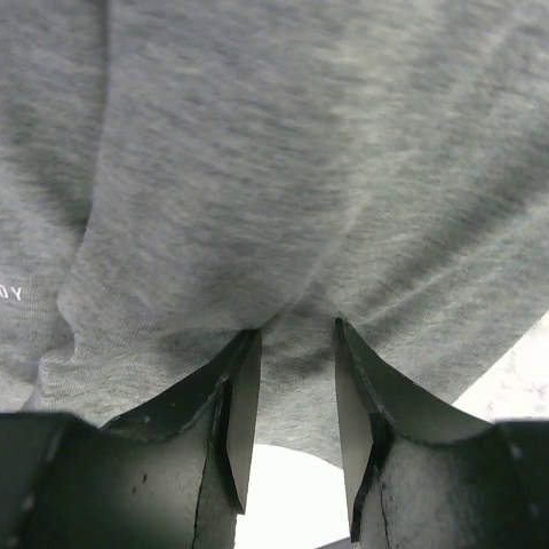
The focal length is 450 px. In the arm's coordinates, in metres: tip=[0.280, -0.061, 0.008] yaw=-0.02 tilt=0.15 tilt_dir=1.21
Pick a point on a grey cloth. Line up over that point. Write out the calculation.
Grey cloth: pixel (162, 176)
Spot straight below the gripper: (295, 330)
Gap right in the image ≈ -0.031 m
Gap up in the image ≈ 0.060 m
Image right, in the arm's axes = (cos(yaw), sin(yaw)) = (cos(-0.02), sin(-0.02)) = (1.000, -0.020)
Image up, in the arm's axes = (-sin(yaw), cos(yaw)) = (0.020, 1.000)
Move = gap right × image right + gap up × image up = -0.031 × (1.000, -0.020) + 0.060 × (0.020, 1.000) = (-0.030, 0.061) m
New position = tip + move = (0.280, -0.061) + (-0.030, 0.061) = (0.250, 0.000) m
Distance to move = √((-0.030)² + 0.061²) = 0.068 m
Lined up to begin with (within 0.02 m)? 0.068 ≥ 0.02, so no
